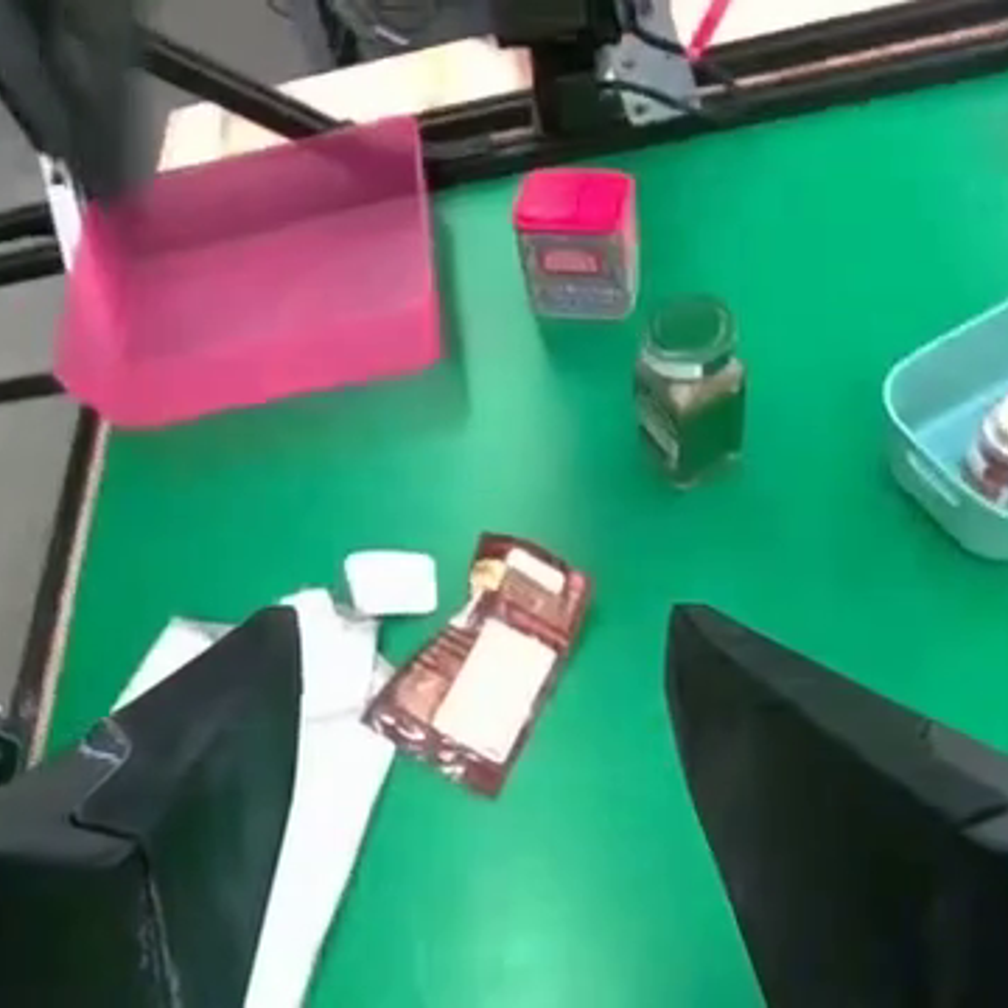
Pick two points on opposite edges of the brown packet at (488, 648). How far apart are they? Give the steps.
Physical size ≈ 12.1 cm
Endpoints: (426, 761), (543, 550)
Size in the image = √((543 − 426)² + (761 − 550)²) = 241 px
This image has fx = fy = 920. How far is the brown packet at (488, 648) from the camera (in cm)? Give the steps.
Depth = focal length × physical size ÷ size in the image = 920 × 12.1 ÷ 241 = 46.2 cm
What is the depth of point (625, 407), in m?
0.542
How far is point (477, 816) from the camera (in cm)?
43.9
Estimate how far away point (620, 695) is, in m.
0.452
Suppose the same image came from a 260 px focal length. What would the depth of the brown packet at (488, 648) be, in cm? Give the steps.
Depth = focal length × physical size ÷ size in the image = 260 × 12.1 ÷ 241 = 13.1 cm
